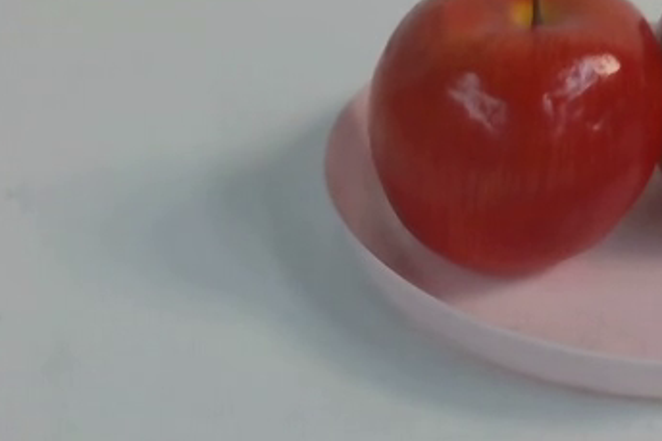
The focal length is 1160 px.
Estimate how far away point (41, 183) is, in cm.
39.8
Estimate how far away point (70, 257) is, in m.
0.366
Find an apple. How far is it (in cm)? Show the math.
Location: (522, 85)
Opposite edges: (382, 184), (659, 45)
Size in pixels = √((659 − 382)² + (184 − 45)²) = 310 px
True size ≈ 8.0 cm
Depth = focal length × true size ÷ size in pixels = 1160 × 8.0 ÷ 310 = 29.9 cm
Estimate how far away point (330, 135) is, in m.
0.382
